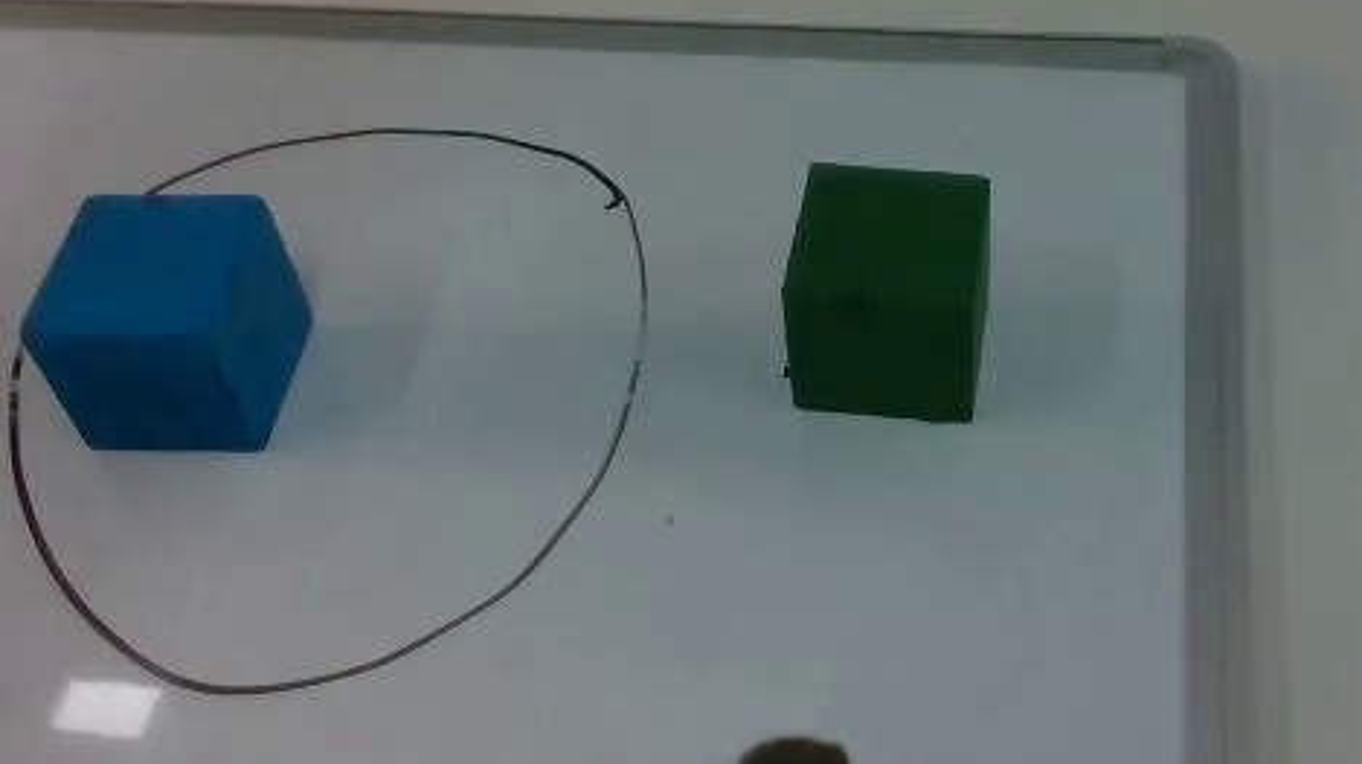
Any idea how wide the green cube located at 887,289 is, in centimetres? Maybe 5.1 centimetres.
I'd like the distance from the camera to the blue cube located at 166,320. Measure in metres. It's 0.450 metres away.
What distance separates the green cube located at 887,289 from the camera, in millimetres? The green cube located at 887,289 sits about 449 millimetres away.
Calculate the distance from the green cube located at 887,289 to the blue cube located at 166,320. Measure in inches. Roughly 7.2 inches.
